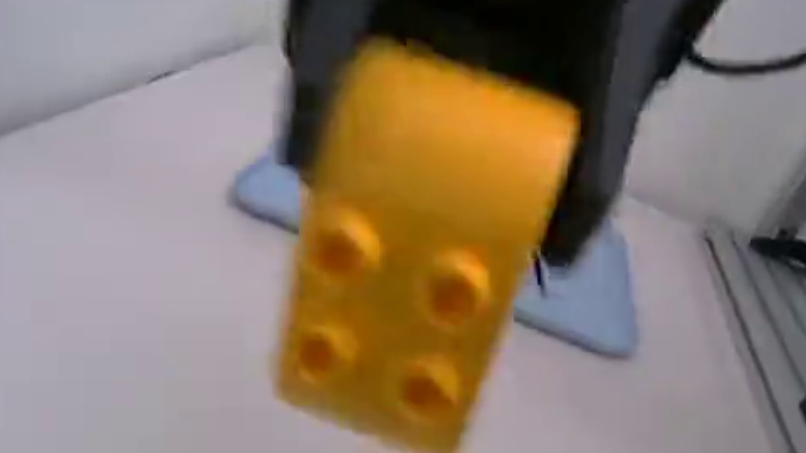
From one end to the other, the yellow block is roughly 5.5 centimeters.
The real width of the yellow block is roughly 3.0 centimeters.
As far as I can tell, the yellow block is 8.6 centimeters from the camera.
